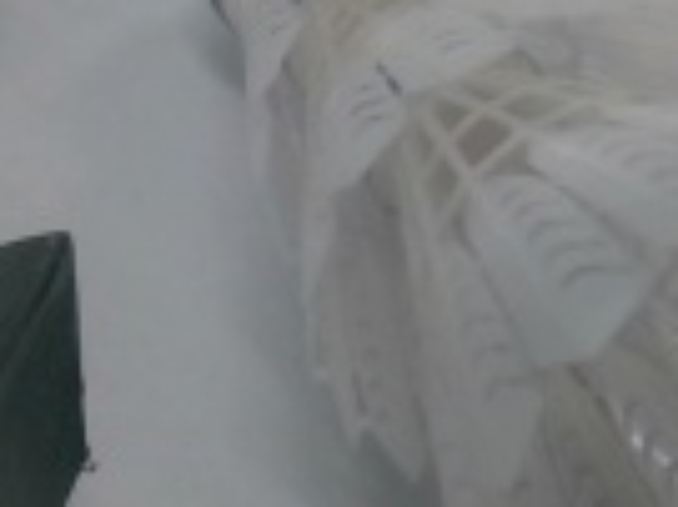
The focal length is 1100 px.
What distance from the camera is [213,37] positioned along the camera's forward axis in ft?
0.64

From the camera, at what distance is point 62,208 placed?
0.18 metres

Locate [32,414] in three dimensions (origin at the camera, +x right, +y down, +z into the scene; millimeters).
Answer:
(-23, 12, 83)

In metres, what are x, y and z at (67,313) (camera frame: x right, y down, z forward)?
(-0.024, 0.005, 0.095)

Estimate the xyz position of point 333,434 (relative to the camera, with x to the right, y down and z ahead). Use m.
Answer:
(-0.001, 0.024, 0.146)

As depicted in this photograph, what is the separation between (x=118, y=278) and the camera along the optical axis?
0.17 m

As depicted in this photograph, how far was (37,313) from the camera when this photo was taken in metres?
0.09

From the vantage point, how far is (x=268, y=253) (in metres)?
0.17

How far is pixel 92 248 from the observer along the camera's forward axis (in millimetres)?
171

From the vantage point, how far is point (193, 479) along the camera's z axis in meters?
0.15

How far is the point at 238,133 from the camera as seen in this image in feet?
0.59

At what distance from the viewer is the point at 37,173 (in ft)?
0.60
